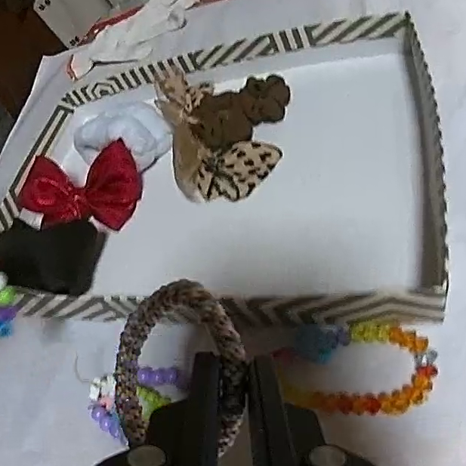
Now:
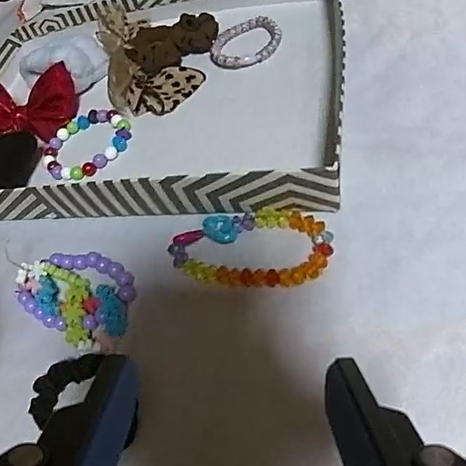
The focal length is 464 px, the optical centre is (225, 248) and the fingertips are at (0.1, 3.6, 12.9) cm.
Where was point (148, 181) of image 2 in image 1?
[233, 301]
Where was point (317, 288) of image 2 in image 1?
[422, 413]
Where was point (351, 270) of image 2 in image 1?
[457, 389]
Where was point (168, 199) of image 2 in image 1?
[254, 316]
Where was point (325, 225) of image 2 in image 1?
[429, 342]
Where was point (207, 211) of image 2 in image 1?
[297, 325]
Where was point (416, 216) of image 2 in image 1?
out of view
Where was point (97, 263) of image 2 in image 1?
[177, 379]
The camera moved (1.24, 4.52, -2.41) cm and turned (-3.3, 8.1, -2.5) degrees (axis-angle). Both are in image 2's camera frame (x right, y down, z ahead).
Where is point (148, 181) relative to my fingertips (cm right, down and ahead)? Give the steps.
Match in image 1: (233, 301)
Lens distortion: small
Corrected for the turn = (233, 301) rotated by (3.3, -8.1, 2.5) degrees = (165, 273)
Shift in y = 273 − 181 = 92 px
Pixels from centre = 273 − 248 = 25 px
Depth = (focal length × move down − pixels from centre × move ahead) / shift = (464 × 4.52 − 25 × (-2.41)) / 92 = (2097.28 − (-60.25)) / 92 = 2157.53 / 92 = 23.5 cm
Right of the camera = (x − centre x) × depth / focal length = (148 − 225) × 23.5 / 464 = -3.9 cm
Down from the camera = (y − centre y) × depth / focal length = (181 − 248) × 23.5 / 464 = -3.4 cm
From the fingertips = (right, down, depth) − fingertips = (-3.9, -3.4, 23.5) − (0.1, 3.6, 12.9) = (-4.0, -7.0, 10.6) cm
Between the fingers? no
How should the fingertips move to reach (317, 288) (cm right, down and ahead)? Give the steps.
Match in image 1: (422, 413)
Lens distortion: too large to triangulate
Estimated depth ≈ 22.2 cm
Right of the camera = (x − centre x) × depth / focal length = (317 − 225) × 22.2 / 464 = 4.4 cm
Down from the camera = (y − centre y) × depth / focal length = (288 − 248) × 22.2 / 464 = 1.9 cm
From the fingertips = (right, down, depth) − fingertips = (4.4, 1.9, 22.2) − (0.1, 3.6, 12.9) = (4.3, -1.7, 9.3) cm
Between the fingers? no
